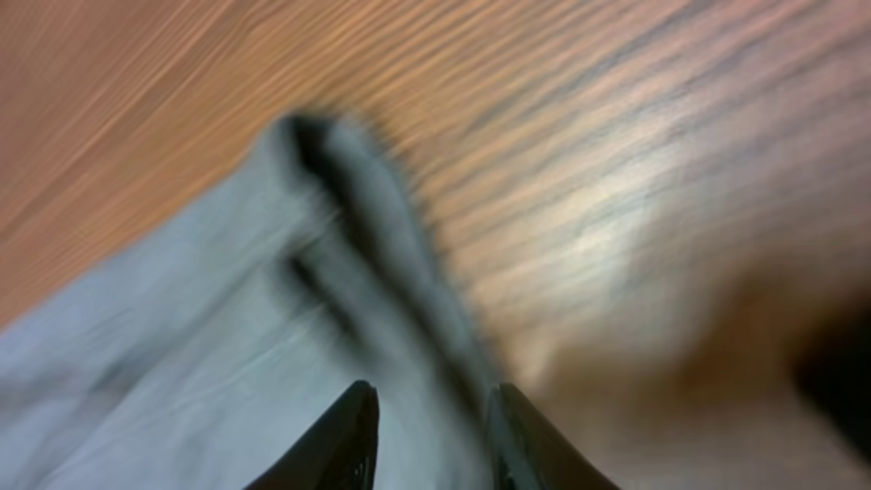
fingertips to the grey cloth near 180,362: 16.6 centimeters
